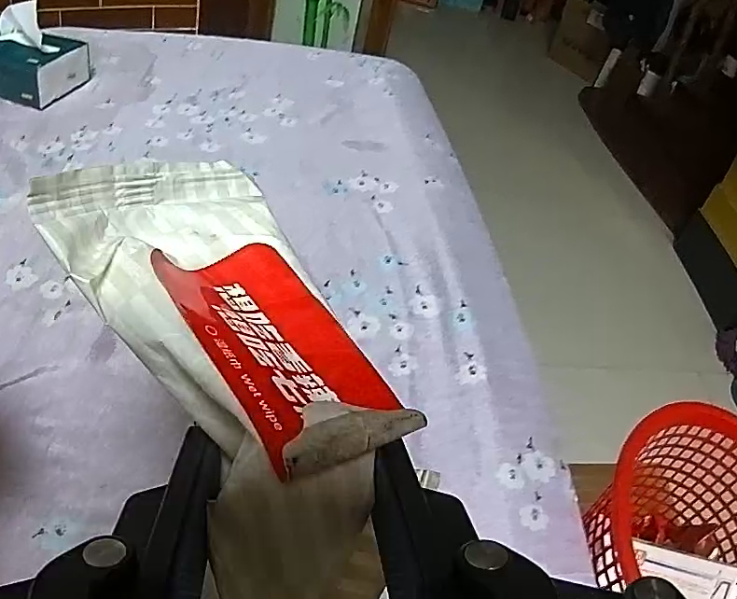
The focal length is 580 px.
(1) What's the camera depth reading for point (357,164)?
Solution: Around 0.539 m.
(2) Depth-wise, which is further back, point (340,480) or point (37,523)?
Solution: Point (37,523).
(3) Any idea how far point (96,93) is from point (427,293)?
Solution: Around 0.425 m.
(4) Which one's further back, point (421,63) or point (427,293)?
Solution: Point (421,63).
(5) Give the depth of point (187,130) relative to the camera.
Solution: Around 0.527 m.
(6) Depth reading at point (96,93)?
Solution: Around 0.552 m.
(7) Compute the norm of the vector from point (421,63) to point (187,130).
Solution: Around 2.615 m.
